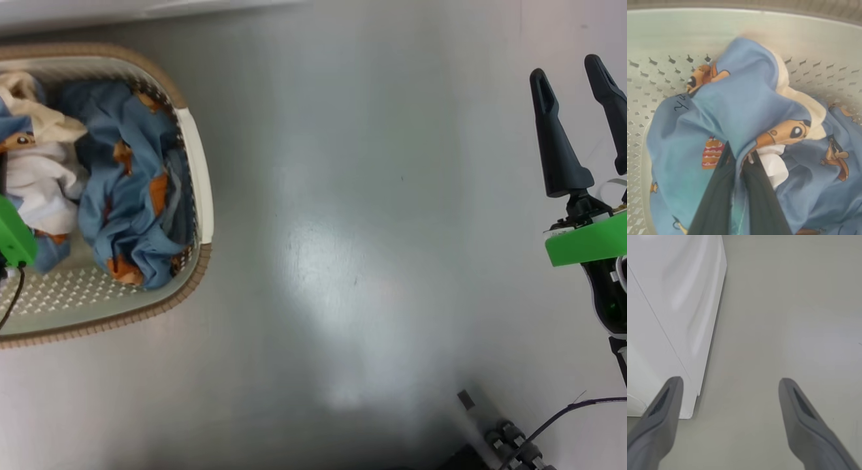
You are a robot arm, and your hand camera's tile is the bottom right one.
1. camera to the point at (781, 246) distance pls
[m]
0.643 metres
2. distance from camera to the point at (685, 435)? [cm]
36.1 centimetres
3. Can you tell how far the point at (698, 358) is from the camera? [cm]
38.7 centimetres
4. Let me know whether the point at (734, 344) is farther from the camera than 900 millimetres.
no
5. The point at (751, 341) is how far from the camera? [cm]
45.8 centimetres
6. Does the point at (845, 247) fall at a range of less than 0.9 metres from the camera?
yes
